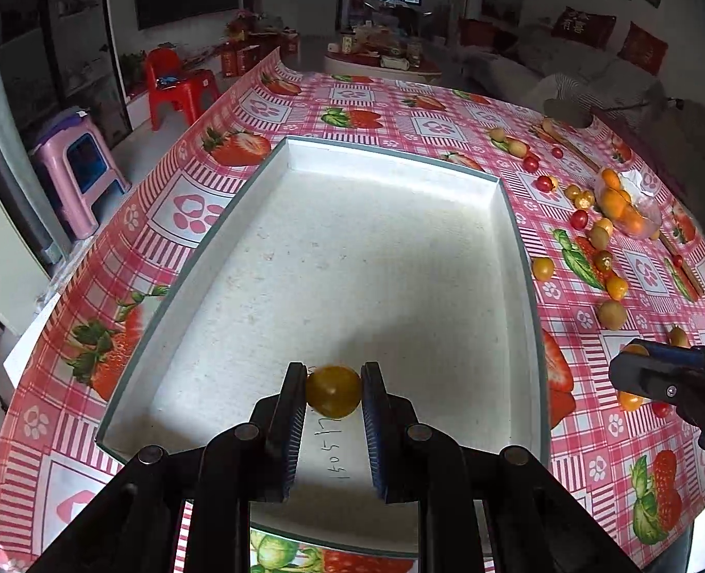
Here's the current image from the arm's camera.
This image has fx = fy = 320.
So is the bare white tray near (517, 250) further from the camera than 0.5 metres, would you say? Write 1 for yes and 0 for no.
0

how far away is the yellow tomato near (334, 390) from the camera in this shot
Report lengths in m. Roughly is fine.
The camera is 0.11 metres from the yellow tomato near (334, 390).

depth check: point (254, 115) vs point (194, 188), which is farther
I think point (254, 115).

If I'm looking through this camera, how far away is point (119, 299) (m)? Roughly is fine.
The camera is 0.17 metres from point (119, 299).

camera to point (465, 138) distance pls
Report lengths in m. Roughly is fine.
Point (465, 138) sits about 0.41 metres away.

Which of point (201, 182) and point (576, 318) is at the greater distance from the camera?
Point (201, 182) is further away.

